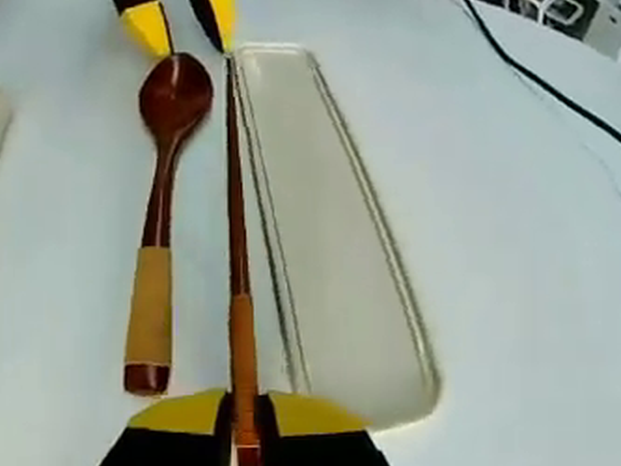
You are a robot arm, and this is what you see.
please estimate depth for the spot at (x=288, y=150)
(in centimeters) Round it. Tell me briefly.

It's about 20 cm away.

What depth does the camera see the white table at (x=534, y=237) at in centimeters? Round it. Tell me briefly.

Roughly 21 cm from the viewpoint.

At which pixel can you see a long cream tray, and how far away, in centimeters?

(x=332, y=237), 17 cm

